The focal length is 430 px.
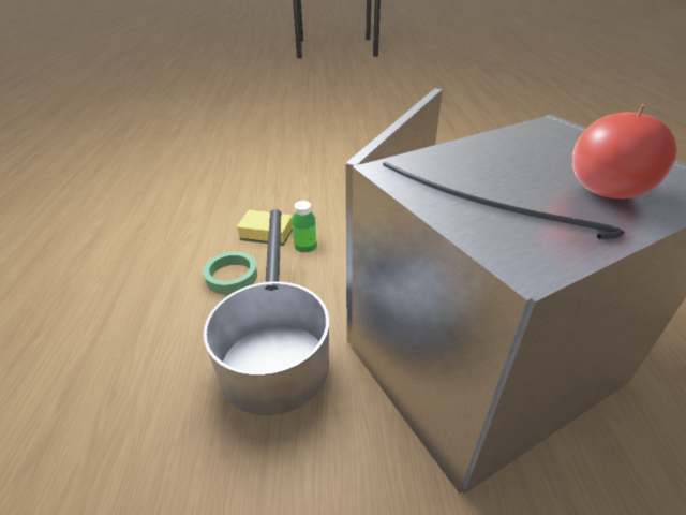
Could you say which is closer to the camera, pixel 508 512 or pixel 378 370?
pixel 508 512

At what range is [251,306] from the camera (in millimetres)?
669

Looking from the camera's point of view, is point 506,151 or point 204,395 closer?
point 506,151

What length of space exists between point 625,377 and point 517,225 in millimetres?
364

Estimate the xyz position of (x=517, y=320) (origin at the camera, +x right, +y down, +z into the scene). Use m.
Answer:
(0.132, 0.048, 0.325)

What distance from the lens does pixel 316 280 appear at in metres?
0.803

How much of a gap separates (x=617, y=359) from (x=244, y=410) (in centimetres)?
48.0

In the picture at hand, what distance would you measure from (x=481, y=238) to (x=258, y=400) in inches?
14.25

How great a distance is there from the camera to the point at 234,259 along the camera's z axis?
0.834m

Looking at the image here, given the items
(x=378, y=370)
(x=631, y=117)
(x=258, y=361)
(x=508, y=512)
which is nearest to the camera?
(x=631, y=117)

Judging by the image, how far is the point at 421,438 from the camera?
1.792 feet

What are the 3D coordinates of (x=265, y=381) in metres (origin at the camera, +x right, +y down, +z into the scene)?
(-0.097, 0.154, 0.534)

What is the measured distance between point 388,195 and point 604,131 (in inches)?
7.97

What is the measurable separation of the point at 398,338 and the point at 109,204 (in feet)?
2.759

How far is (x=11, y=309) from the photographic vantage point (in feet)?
2.461

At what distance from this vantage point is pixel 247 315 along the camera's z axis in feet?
2.213

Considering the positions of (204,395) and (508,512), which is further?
(204,395)

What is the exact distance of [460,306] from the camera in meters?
0.384

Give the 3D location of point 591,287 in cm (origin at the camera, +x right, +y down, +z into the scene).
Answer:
(20.1, 2.4, 34.7)

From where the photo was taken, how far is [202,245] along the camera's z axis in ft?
2.937

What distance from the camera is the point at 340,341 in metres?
0.686

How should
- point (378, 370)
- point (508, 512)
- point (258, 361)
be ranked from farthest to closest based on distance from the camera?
point (258, 361) → point (378, 370) → point (508, 512)

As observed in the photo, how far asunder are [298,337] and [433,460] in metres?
0.271
